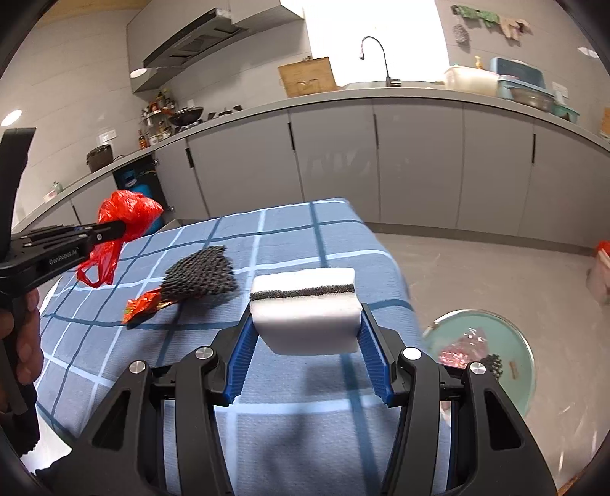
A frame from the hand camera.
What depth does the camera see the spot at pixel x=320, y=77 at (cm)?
Estimated at 120.6 centimeters.
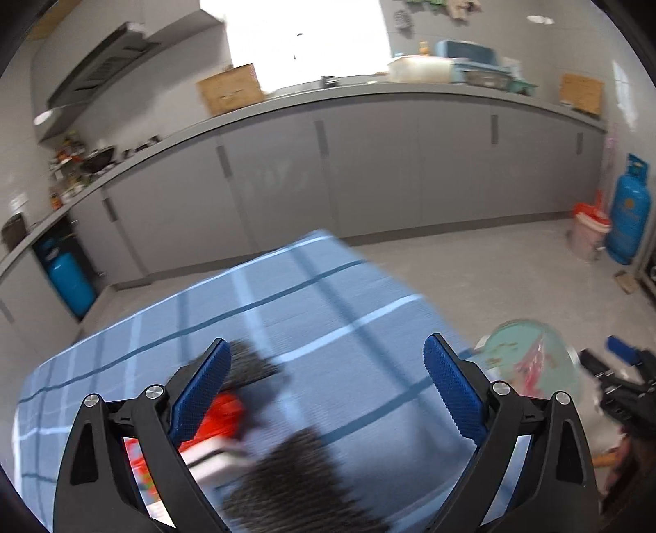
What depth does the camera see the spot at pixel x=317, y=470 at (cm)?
Estimated at 14.9 centimeters.
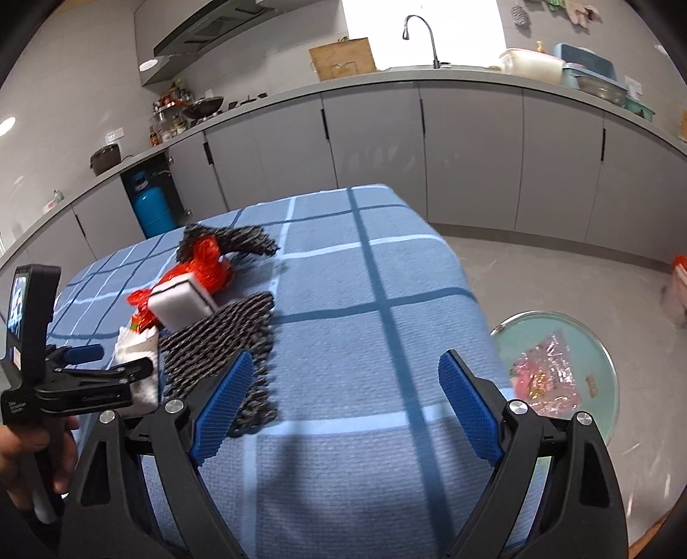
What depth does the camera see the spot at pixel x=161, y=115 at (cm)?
Estimated at 156.5 centimeters.
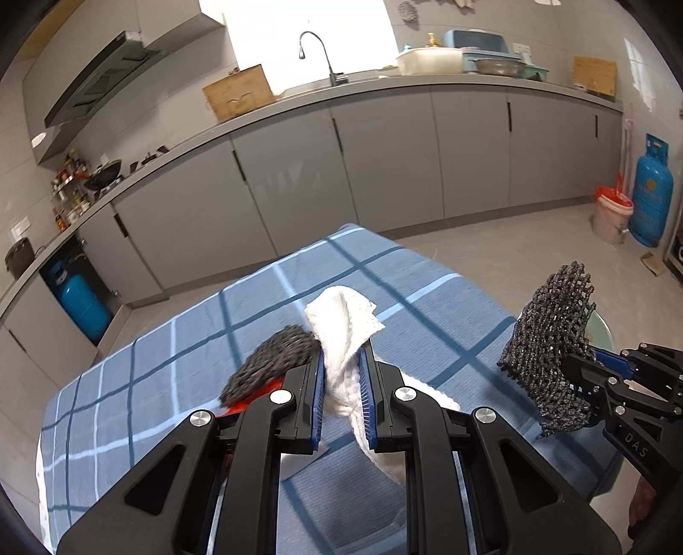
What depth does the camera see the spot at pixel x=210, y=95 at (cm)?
Estimated at 104.9 centimeters.
